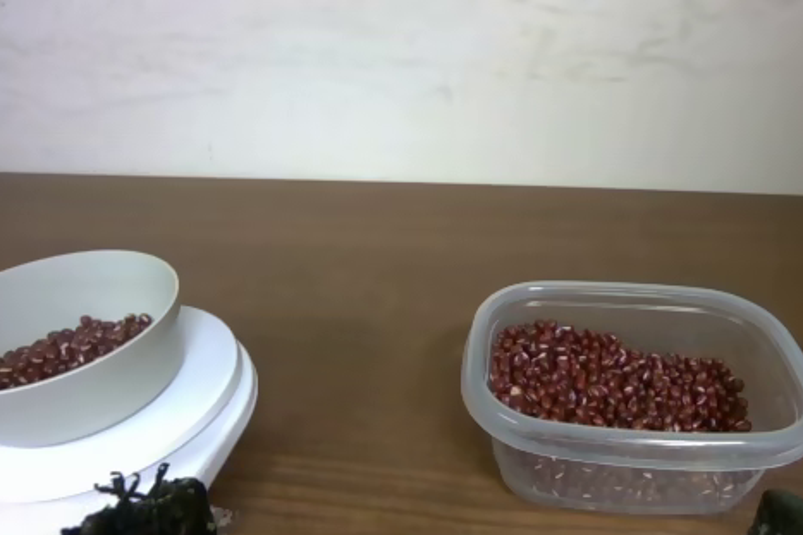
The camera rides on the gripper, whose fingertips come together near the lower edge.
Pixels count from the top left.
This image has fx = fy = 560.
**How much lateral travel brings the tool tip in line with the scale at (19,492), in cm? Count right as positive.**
-21.3

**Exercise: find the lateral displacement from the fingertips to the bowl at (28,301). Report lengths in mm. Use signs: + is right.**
-257

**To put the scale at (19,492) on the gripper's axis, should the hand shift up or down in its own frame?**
down

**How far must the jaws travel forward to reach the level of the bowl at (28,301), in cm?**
20.8

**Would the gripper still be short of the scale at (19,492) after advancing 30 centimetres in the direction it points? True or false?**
False

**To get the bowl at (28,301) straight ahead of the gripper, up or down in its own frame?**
down

